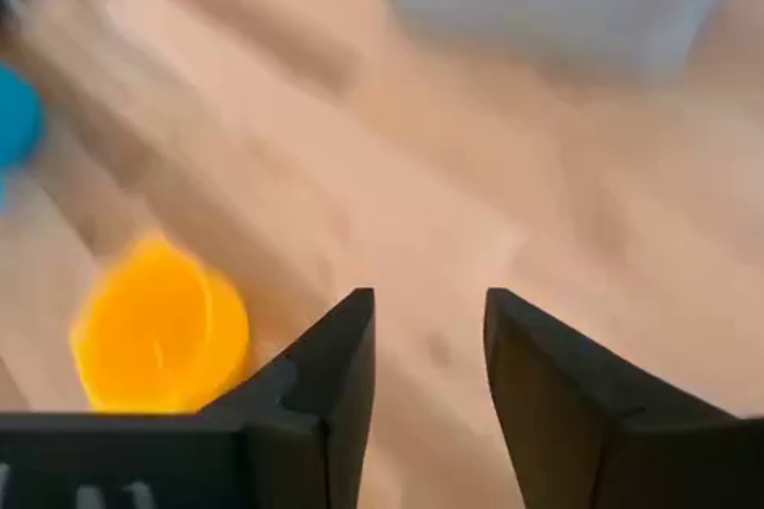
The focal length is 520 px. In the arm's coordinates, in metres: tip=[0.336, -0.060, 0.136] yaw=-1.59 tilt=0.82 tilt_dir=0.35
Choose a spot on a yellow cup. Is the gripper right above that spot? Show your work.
Yellow cup: at (162, 326)
Spot straight below the gripper: (518, 379)
Error right in the picture ≈ -0.176 m
Error up in the picture ≈ 0.028 m
Picture right, in the arm's axes = (cos(yaw), sin(yaw)) = (cos(-1.59), sin(-1.59)) = (-0.019, -1.000)
Picture up, in the arm's axes = (-sin(yaw), cos(yaw)) = (1.000, -0.019)
Move = error right × picture right + error up × picture up = -0.176 × (-0.019, -1.000) + 0.028 × (1.000, -0.019) = (0.031, 0.175) m
Target = tip + move = (0.336, -0.060) + (0.031, 0.175) = (0.367, 0.115) m
Length of the move = √(0.031² + 0.175²) = 0.178 m
Lined up (within 0.02 m)? 0.178 ≥ 0.02, so no
